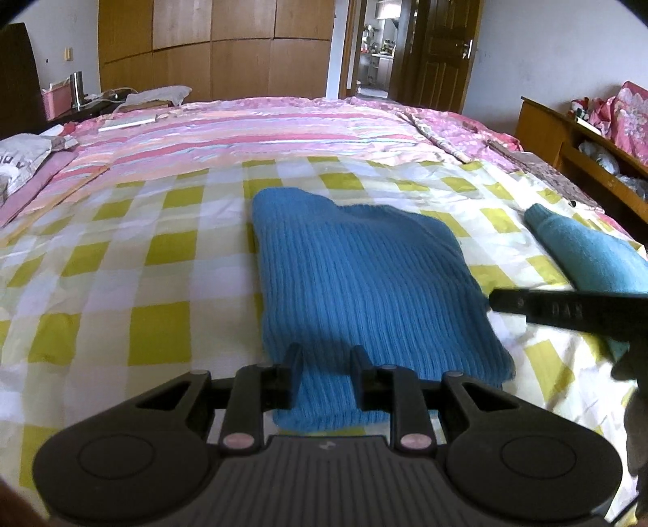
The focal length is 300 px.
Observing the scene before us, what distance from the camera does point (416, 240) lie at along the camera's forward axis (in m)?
0.252

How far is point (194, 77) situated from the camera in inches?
62.96

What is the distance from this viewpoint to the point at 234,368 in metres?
0.204

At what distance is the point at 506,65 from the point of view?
155.3 cm

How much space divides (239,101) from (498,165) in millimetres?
905

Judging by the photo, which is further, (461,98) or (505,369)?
(461,98)

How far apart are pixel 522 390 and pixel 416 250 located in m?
0.155

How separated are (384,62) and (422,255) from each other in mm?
5587

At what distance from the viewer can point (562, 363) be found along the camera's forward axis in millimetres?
229

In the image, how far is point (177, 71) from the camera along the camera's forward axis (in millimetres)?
1527

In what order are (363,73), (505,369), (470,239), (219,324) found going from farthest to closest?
(363,73) > (470,239) > (219,324) > (505,369)

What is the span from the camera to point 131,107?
936 mm

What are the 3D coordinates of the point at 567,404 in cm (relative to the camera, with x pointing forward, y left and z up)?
(19.6, -22.3, -11.5)

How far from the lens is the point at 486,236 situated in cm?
37.1

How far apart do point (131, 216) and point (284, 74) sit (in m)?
2.005

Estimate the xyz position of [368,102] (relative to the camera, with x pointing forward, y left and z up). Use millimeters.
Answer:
(1094, -174, 742)

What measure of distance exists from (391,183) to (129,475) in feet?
1.523

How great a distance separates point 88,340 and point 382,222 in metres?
0.286

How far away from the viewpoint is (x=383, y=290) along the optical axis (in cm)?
20.0

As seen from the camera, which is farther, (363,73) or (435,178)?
(363,73)

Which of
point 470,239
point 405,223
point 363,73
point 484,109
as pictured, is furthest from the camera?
point 363,73

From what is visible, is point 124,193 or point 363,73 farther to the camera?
point 363,73

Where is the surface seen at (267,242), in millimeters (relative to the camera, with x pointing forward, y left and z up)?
(242, 48, 31)
